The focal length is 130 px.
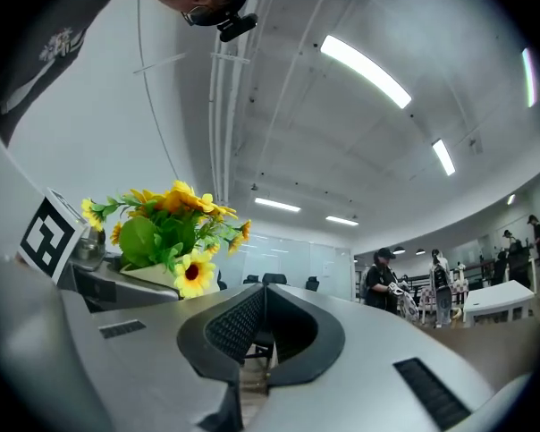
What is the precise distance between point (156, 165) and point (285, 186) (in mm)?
3514

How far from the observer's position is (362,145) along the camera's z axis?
2.536m

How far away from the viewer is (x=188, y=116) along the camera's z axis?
4.959 ft

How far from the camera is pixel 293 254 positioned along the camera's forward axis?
468.4 centimetres

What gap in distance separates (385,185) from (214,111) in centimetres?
484.4

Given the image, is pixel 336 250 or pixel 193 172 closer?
pixel 193 172

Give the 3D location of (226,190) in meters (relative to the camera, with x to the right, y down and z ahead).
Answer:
(-0.989, -0.570, 2.970)

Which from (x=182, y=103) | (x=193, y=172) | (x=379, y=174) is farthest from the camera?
(x=379, y=174)

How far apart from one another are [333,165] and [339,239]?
3.489 metres

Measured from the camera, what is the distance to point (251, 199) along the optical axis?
4825mm

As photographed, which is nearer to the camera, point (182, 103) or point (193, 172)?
point (182, 103)

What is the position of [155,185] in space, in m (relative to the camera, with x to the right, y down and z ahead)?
(-1.309, -0.344, 1.248)

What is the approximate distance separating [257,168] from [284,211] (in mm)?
2096

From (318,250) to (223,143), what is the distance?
476.4 cm

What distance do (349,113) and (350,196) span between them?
9.662ft

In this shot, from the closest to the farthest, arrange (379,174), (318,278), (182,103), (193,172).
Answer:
(182,103) < (193,172) < (379,174) < (318,278)

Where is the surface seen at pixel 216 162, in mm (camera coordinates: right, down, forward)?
(-954, -960, 2233)

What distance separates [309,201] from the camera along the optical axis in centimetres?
475.4

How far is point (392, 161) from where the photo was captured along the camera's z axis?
8.598 feet

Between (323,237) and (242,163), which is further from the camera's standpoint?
(323,237)

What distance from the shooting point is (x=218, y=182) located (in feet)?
8.943

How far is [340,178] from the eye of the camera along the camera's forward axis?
3644 millimetres

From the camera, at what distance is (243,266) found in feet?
13.333
